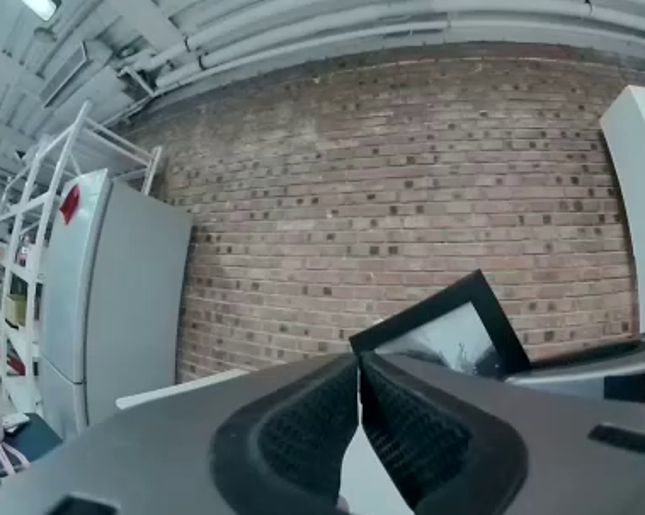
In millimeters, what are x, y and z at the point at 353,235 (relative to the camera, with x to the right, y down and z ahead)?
(136, -98, 1141)

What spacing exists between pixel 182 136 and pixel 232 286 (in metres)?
1.21

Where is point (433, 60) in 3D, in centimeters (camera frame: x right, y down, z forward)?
(62.4, -116.4, 116.5)

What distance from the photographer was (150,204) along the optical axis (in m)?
1.12

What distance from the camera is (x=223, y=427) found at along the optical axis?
56 millimetres

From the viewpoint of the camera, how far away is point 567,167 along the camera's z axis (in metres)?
0.85

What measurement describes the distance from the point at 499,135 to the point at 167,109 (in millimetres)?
2412

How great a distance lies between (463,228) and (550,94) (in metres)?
1.00

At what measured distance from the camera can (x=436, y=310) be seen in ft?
0.53

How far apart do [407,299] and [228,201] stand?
3.520ft

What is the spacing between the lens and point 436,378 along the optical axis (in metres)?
0.08

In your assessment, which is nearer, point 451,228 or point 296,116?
point 451,228

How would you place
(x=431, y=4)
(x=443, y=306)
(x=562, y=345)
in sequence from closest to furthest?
(x=443, y=306) < (x=562, y=345) < (x=431, y=4)

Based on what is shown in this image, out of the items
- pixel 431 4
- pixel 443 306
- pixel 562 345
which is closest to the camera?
pixel 443 306

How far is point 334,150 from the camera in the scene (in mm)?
1246

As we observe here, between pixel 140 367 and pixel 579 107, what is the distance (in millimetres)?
2611

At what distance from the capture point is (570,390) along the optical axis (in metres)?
0.09

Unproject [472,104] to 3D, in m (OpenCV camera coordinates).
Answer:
(0.763, -0.793, 1.051)

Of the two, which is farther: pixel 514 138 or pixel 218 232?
pixel 218 232

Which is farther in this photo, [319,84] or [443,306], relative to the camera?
[319,84]

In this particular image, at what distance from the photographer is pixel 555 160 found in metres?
0.88

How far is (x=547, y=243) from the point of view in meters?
0.86

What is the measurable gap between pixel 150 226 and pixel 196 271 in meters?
0.36
